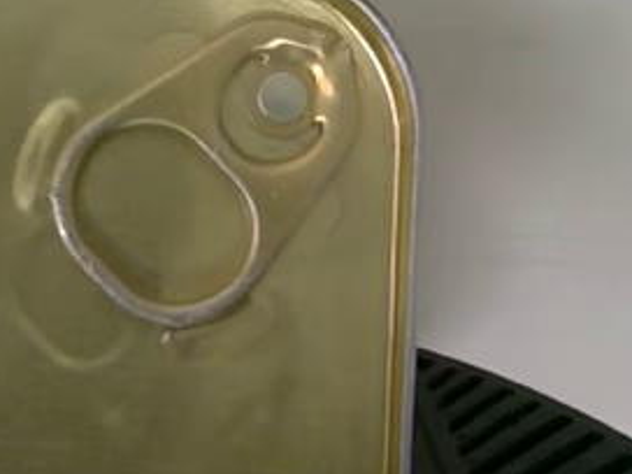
**Question:** Which is closer: the point at (x=440, y=66), the point at (x=403, y=296)?
(1) the point at (x=440, y=66)
(2) the point at (x=403, y=296)
**Answer:** 2

**Question:** Depth of the point at (x=324, y=156) from the viewer?
(1) 2.0 inches
(2) 3.8 inches
**Answer:** 2

**Question:** Estimate the distance between the camera and the point at (x=49, y=231).
(1) 3.5 inches
(2) 5.5 inches
(3) 2.2 inches
**Answer:** 1

**Question:** What is the distance between the camera and the point at (x=582, y=310)?
(1) 5.8 inches
(2) 3.0 inches
**Answer:** 1

**Question:** What is the true 3D distance from the point at (x=582, y=310) to the point at (x=324, y=156)?
(1) 2.7 inches
(2) 1.4 inches
**Answer:** 1

**Question:** distance camera the point at (x=382, y=365)
(1) 5.5 inches
(2) 3.8 inches
**Answer:** 2

**Question:** Estimate how far from the lens the point at (x=463, y=10) is.
(1) 3.5 inches
(2) 2.2 inches
(3) 5.5 inches
**Answer:** 3

**Question:** Let me check the distance from the point at (x=463, y=10) to the point at (x=382, y=365).
(1) 2.6 inches
(2) 5.5 inches
**Answer:** 1

